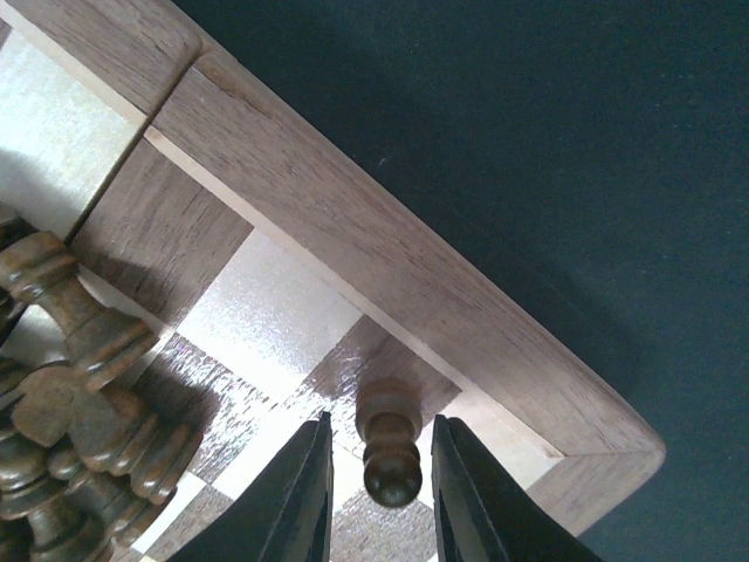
> how far is the dark brown pawn at 102,494 off the gripper centerline, left or right, in cm?
6.3 left
> How far are the tips of the gripper jaws from the dark brown chessman at 389,412, in cm? Number only.
0.6
> Say whether I should move up or down, in my camera's view, to point at the dark brown pawn at 102,494.
down
